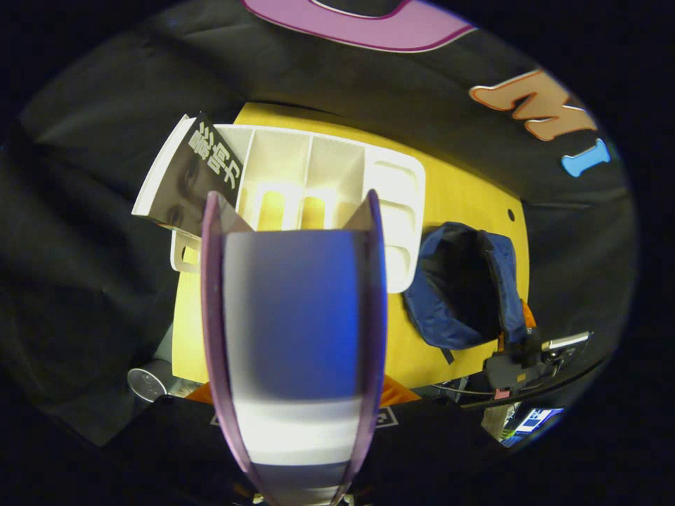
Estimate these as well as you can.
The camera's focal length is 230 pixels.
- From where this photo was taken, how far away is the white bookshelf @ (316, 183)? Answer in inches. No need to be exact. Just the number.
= 17
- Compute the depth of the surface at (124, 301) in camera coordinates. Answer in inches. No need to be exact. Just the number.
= 19
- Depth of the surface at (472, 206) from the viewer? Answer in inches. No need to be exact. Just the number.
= 25
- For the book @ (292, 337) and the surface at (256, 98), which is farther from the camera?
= surface at (256, 98)
